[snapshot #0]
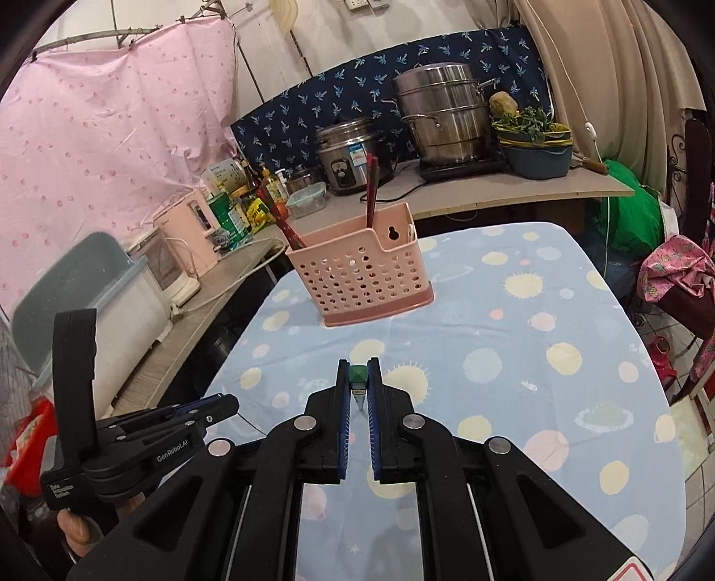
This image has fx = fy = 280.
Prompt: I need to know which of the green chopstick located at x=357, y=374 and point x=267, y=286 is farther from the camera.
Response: That's point x=267, y=286.

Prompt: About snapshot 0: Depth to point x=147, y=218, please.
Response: Estimated at 713 millimeters.

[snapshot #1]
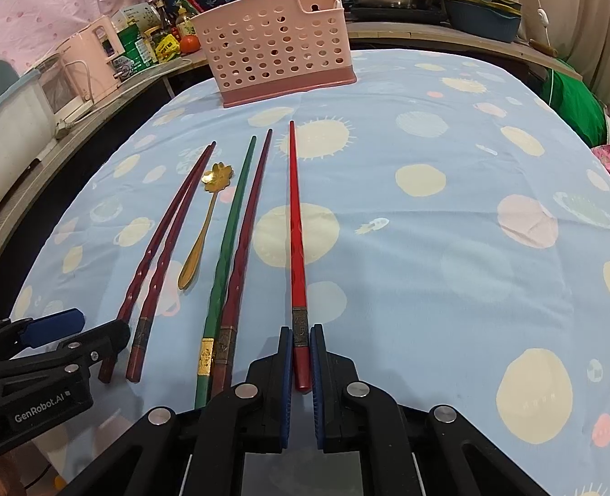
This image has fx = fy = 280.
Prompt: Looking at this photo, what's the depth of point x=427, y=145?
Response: Somewhere near 199 millimeters.

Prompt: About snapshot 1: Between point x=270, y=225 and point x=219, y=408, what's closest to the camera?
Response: Point x=219, y=408 sits closer.

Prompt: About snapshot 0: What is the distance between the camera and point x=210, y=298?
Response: Point x=210, y=298 sits about 588 millimeters away.

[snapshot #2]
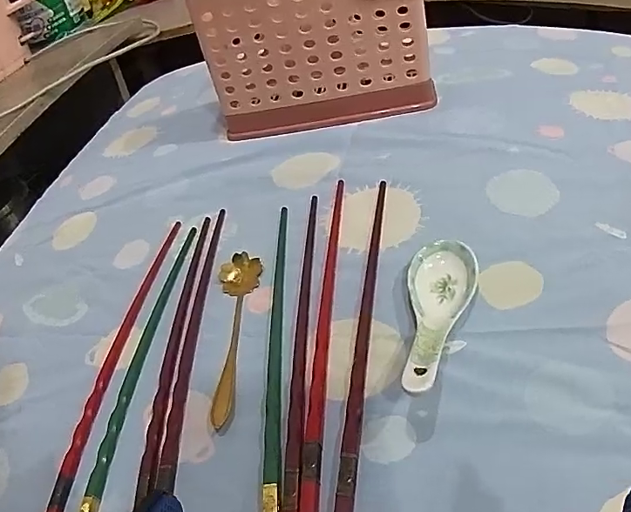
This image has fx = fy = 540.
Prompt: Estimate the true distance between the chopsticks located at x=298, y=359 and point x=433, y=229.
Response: Approximately 118 millimeters.

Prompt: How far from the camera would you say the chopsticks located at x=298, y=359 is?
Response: 267 millimeters, roughly.

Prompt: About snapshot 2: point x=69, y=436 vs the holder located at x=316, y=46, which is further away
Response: The holder located at x=316, y=46 sits farther back.

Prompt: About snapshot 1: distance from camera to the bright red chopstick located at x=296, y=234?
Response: The camera is 163 millimeters from the bright red chopstick located at x=296, y=234.

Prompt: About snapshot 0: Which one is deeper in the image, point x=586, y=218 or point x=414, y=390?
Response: Probably point x=586, y=218.

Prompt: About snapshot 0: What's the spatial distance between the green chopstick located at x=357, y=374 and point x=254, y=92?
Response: I get 1513 millimeters.

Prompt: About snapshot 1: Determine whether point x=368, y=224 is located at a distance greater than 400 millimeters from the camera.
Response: No.

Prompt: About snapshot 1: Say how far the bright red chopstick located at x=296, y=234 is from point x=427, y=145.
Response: About 131 millimeters apart.

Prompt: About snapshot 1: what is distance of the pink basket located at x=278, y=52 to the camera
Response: Close to 285 millimeters.

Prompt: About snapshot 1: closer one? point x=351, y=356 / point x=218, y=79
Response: Point x=351, y=356 is the nearer one.

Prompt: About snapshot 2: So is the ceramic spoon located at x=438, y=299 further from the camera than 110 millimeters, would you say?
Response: Yes.

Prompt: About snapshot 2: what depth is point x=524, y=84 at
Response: About 448 millimeters.

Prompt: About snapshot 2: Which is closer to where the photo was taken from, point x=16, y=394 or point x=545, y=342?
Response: Point x=545, y=342 is nearer.

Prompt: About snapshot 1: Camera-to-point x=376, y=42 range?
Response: That's 489 millimeters.

